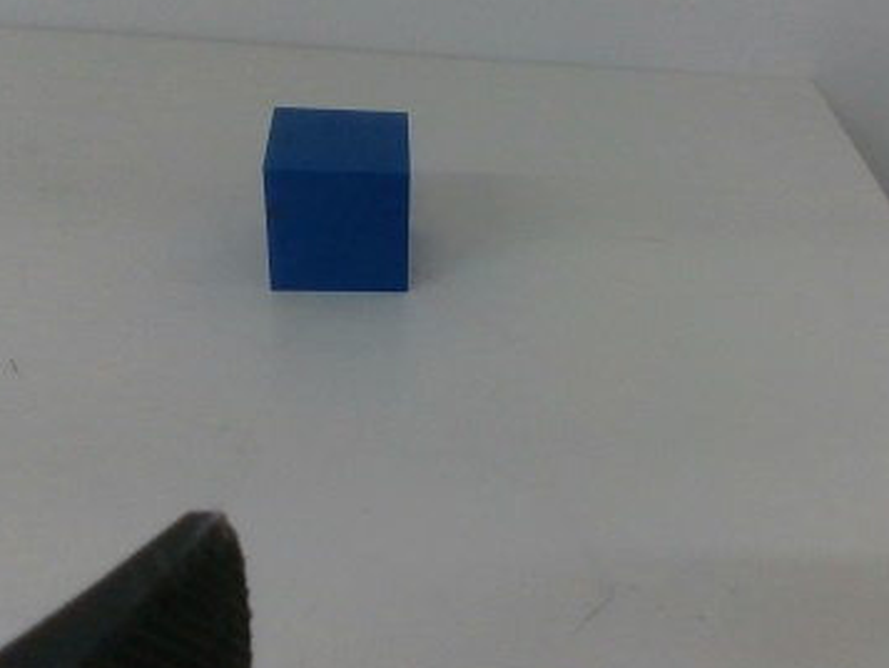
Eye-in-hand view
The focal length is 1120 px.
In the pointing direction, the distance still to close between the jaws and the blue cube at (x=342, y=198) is 294 millimeters.
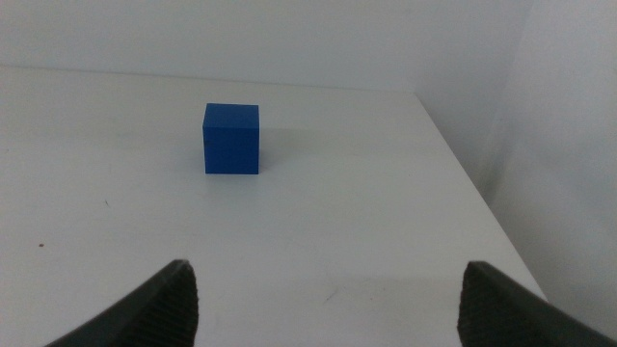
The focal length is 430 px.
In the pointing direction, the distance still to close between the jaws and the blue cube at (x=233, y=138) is 294 millimeters.
